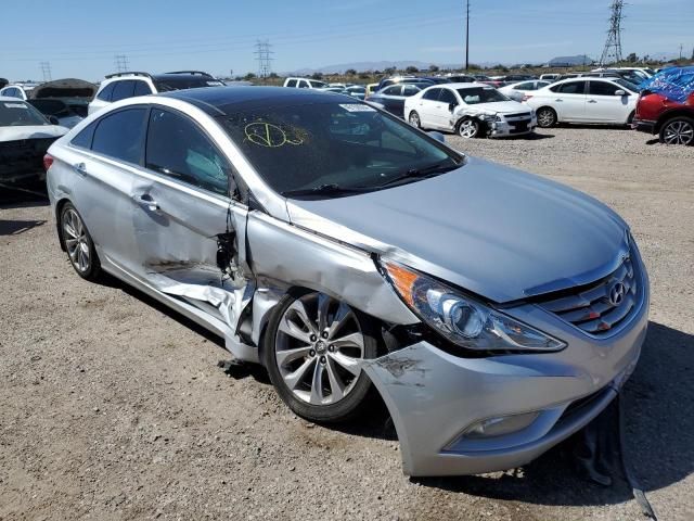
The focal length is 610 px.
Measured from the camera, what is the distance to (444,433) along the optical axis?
244 centimetres

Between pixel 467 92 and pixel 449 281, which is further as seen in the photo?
pixel 467 92

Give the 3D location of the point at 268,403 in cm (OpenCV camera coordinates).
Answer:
(-43, 78, 335)

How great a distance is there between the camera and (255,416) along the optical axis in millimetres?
3232

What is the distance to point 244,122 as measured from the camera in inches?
146

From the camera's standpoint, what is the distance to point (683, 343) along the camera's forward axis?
385cm

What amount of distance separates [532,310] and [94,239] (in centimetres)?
361

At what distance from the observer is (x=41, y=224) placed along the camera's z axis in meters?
7.66

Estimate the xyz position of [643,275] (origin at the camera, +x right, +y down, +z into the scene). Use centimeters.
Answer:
(155, 8, 319)

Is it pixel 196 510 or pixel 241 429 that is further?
pixel 241 429

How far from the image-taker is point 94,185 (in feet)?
15.1

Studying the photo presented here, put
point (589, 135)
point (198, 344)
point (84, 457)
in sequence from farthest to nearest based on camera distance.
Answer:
1. point (589, 135)
2. point (198, 344)
3. point (84, 457)

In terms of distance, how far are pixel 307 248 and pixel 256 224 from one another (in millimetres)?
420

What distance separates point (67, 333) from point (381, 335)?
2716 mm

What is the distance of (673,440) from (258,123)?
9.22ft

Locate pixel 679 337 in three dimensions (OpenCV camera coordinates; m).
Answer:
(2.14, 0.49, 3.95)

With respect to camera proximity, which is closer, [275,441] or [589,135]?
[275,441]

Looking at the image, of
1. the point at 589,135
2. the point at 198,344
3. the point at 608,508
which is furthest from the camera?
the point at 589,135

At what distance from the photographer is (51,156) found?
17.5 ft

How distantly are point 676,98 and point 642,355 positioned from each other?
442 inches

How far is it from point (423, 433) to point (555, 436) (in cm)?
53

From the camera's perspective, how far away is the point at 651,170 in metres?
10.3

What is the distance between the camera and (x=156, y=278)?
4090 millimetres
